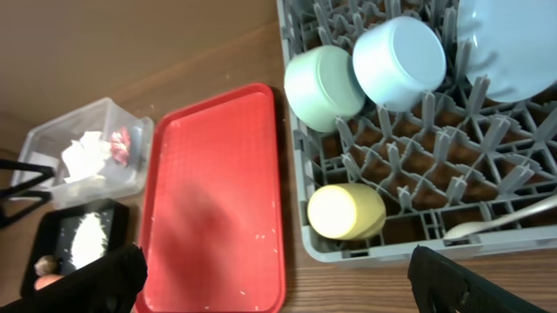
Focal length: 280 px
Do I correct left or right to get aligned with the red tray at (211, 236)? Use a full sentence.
Compared with the jaws, the red tray at (211, 236) is off to the left.

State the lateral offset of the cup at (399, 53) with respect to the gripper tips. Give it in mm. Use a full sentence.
The side offset from the fingertips to the cup at (399, 53) works out to 139 millimetres right.

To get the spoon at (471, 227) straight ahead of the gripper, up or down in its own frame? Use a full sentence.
To aim directly at the spoon at (471, 227), the end effector must shift, in its own frame, down.

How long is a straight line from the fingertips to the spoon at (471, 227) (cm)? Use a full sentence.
The gap between the jaw tips and the spoon at (471, 227) is about 30.2 centimetres.

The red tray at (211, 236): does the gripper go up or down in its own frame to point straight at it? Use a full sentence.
In gripper coordinates, pointing straight at the red tray at (211, 236) requires the gripper to move down.

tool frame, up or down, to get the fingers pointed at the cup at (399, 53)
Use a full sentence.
In the gripper's own frame, the vertical direction toward the cup at (399, 53) is up.

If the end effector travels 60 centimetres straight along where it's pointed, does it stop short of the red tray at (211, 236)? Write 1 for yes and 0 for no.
0

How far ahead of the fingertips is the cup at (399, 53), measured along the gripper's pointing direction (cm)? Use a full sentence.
Along where the gripper points, the separation between its tips and the cup at (399, 53) is 27.0 centimetres.

